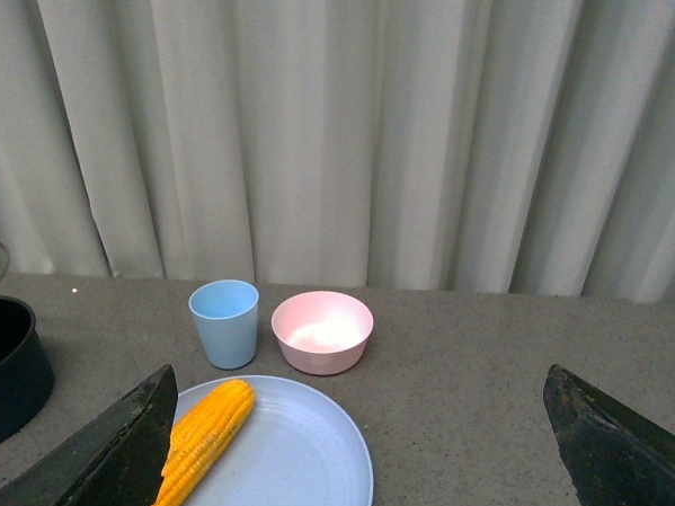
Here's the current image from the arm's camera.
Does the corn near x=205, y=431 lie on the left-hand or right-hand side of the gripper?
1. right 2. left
2
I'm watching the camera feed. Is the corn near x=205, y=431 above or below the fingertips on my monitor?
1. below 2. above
1
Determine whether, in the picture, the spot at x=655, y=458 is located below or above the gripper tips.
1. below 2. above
1
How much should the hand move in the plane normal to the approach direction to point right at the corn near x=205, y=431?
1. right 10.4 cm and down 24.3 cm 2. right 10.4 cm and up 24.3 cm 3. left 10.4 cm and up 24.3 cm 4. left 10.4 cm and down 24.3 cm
4
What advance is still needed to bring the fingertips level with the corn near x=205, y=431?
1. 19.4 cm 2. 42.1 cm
1
